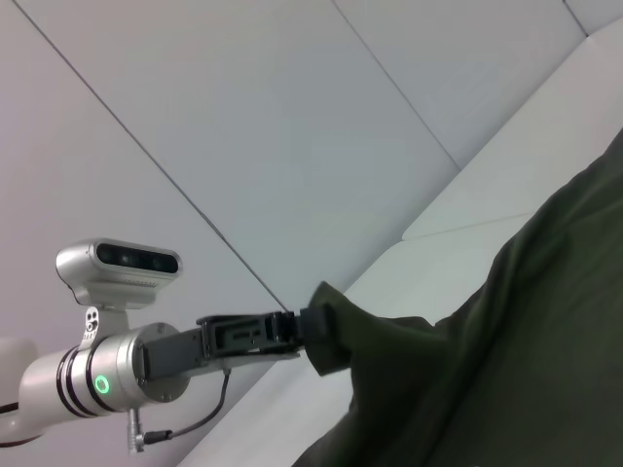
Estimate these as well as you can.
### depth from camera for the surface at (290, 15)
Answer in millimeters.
About 884 millimeters

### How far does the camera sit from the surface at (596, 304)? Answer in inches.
About 16.6 inches

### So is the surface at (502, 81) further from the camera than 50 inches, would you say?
No

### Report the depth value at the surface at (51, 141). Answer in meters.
About 0.755 meters

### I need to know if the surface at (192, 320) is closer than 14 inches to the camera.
No

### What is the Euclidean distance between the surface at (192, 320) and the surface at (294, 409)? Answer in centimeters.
About 22.9 centimeters

